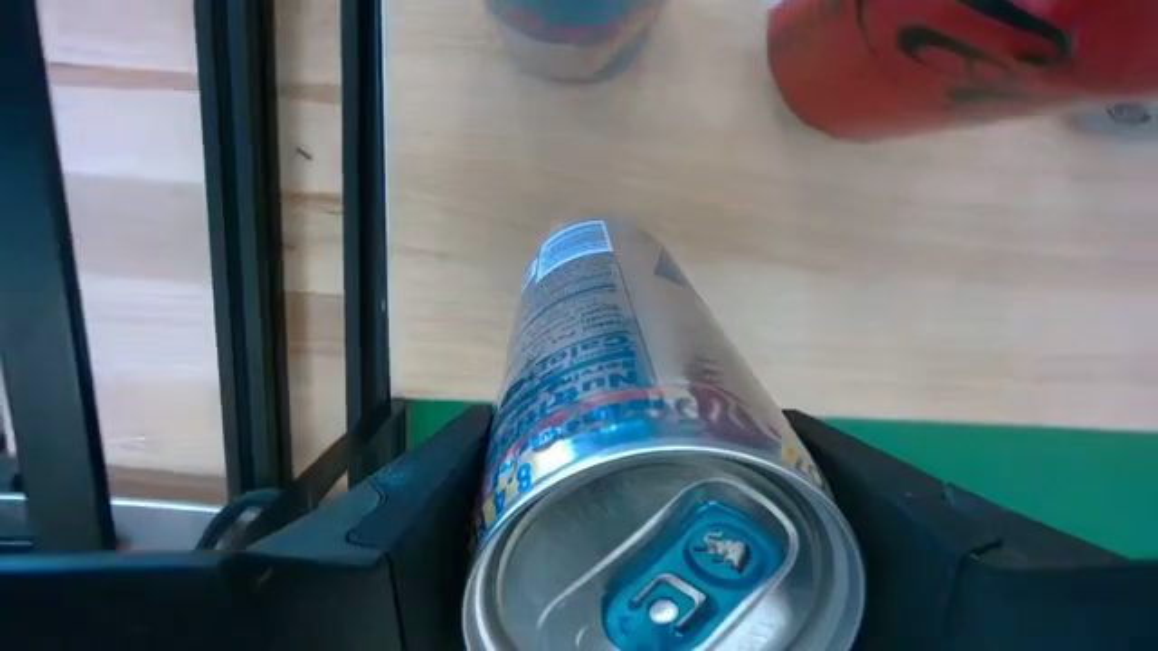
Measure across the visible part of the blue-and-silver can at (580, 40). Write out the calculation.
Real span ≈ 4.6 cm
Endpoints: (503, 40), (645, 40)
Span in the image = 645 − 503 = 142 px
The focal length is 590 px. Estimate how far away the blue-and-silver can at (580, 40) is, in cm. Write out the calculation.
Depth = focal length × real span ÷ span in the image = 590 × 4.6 ÷ 142 = 19.1 cm
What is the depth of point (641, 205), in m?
0.20
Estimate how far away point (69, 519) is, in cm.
8.1
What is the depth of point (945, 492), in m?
0.07
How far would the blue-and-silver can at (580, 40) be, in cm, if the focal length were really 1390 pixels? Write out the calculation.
Depth = focal length × real span ÷ span in the image = 1390 × 4.6 ÷ 142 = 45.0 cm
